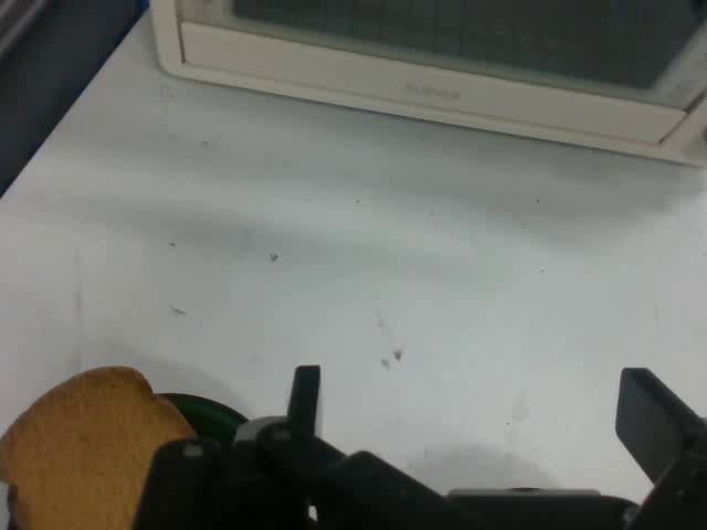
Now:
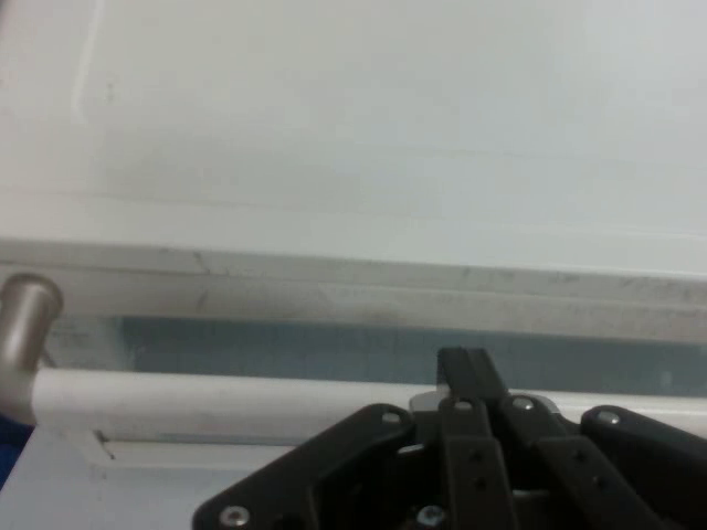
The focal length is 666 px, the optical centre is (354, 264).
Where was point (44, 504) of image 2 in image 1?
[119, 107]
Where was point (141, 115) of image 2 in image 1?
out of view
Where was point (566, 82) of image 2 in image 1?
out of view
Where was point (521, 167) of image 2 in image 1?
out of view
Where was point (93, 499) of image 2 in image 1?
[160, 110]
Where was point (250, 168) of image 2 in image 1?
out of view
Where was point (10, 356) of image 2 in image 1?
out of view
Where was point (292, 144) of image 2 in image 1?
out of view
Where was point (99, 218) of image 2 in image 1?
out of view
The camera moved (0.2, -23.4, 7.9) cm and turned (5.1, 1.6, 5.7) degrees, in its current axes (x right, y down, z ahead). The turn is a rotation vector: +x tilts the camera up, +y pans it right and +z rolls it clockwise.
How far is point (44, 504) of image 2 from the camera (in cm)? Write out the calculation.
Match in image 1: (119, 107)
Lens distortion: small
Corrected for the turn = (119, 107) rotated by (-5.1, -1.6, -5.7) degrees = (90, 192)
Parallax in y = 192 - 504 = -312 px
Pixels from centre = 192 - 264 = -72 px
Depth = (focal length · move down - pixels from centre · move ahead) / parallax = (666 · (-23.4) - (-72) · 7.9) / (-312) = (-15584.4 - (-568.8)) / (-312) = -15015.6 / (-312) = 48.1 cm
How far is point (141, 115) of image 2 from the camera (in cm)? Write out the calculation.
Match in image 1: out of view, so can't triangulate
Estimated depth ≈ 26.0 cm
